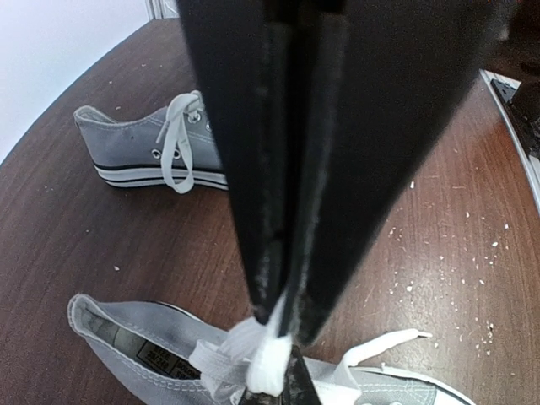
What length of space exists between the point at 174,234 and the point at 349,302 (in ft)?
0.48

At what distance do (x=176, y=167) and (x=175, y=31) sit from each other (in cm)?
41.5

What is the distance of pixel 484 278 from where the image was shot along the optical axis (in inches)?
7.83

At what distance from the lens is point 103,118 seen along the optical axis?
20.4 cm

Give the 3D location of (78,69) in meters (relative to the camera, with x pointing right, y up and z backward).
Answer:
(-0.351, 0.249, -0.373)

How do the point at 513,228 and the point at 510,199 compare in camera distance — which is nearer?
the point at 513,228

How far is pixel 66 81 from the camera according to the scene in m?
0.36

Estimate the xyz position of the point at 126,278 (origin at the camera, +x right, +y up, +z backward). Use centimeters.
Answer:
(-11.8, -5.2, -19.7)

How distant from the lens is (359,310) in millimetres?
189

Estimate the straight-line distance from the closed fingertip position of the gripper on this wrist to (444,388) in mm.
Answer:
120

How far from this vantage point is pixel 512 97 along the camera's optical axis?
1.130 ft

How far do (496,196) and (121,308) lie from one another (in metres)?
0.35

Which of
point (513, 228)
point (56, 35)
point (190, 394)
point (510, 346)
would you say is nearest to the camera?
point (190, 394)

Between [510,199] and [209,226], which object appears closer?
[209,226]

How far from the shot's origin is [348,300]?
19.3 centimetres

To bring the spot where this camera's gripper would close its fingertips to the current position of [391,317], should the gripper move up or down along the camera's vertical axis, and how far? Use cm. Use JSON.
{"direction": "down", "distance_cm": 2.4}

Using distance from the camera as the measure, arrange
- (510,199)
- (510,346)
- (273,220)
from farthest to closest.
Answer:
1. (510,199)
2. (510,346)
3. (273,220)

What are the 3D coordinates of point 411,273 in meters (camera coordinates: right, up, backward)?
(0.106, -0.049, -0.203)

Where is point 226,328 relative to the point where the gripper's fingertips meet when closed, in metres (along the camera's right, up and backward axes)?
(-0.036, -0.027, -0.088)

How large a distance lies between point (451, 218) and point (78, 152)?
0.41 meters

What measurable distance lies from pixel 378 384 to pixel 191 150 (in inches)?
7.87

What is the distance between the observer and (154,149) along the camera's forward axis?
20.4cm

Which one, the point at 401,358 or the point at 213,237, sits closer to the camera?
the point at 401,358

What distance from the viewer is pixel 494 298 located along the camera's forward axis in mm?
189

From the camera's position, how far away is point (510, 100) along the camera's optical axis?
1.133 ft

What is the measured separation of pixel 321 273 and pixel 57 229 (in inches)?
11.04

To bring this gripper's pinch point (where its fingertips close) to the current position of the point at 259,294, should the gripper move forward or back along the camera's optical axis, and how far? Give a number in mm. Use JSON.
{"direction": "back", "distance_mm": 41}
